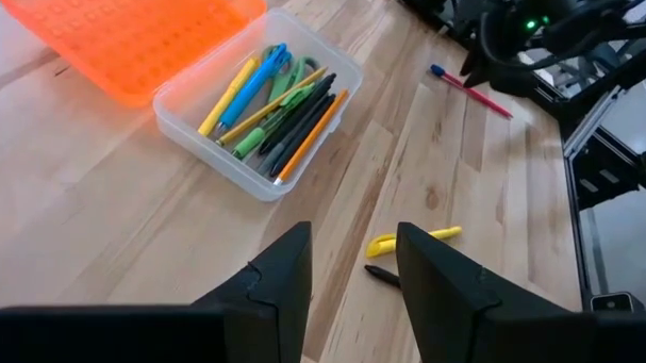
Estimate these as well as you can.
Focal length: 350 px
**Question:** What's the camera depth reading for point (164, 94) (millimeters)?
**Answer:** 280mm

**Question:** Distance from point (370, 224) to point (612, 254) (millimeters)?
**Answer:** 2856mm

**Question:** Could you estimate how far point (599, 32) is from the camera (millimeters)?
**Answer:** 357mm

